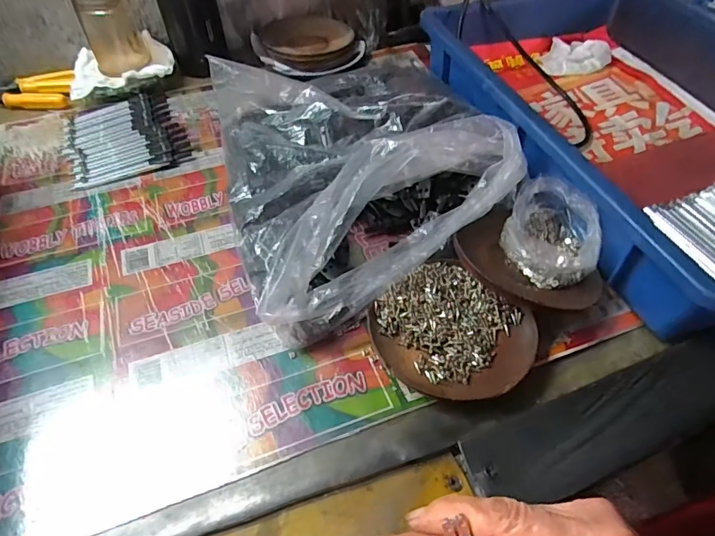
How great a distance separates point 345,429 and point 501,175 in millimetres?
230

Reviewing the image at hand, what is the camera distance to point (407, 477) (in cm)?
27.3

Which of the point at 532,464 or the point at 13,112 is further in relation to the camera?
the point at 13,112

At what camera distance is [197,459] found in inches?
11.11

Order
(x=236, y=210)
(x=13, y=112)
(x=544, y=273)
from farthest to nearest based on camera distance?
(x=13, y=112) → (x=236, y=210) → (x=544, y=273)

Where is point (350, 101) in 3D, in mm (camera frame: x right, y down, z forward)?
(-8, -172, 473)

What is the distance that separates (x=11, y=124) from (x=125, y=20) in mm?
170

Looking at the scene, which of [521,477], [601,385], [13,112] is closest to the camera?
[521,477]

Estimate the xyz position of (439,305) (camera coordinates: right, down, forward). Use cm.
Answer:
(6.0, 2.7, 33.3)

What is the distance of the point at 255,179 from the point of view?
0.417 meters

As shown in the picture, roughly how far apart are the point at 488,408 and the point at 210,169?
0.341 metres

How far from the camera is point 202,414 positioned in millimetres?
302

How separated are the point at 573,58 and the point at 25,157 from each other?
0.626 metres

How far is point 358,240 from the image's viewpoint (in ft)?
1.310

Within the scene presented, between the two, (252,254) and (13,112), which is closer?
(252,254)

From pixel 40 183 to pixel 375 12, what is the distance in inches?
17.19

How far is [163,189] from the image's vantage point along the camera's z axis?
0.440m

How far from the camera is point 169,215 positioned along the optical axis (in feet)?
1.370

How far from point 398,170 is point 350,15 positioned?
0.344 meters

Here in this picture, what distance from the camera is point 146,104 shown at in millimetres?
518

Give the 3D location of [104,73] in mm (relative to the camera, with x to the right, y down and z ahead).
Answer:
(-296, -227, 535)

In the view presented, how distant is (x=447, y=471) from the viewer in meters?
0.278

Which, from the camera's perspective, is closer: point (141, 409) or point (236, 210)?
point (141, 409)
